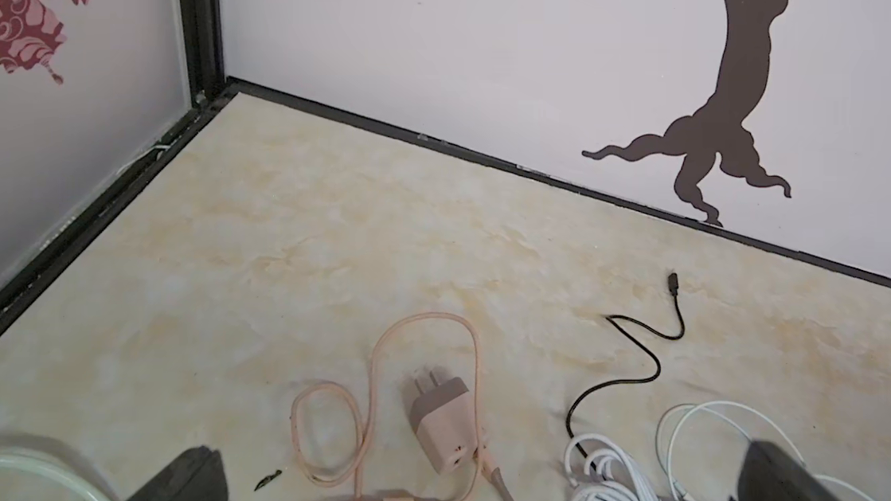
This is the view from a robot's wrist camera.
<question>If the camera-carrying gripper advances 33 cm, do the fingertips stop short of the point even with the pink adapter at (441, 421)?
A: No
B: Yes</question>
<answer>A</answer>
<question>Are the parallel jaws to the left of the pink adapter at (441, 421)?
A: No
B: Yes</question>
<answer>A</answer>
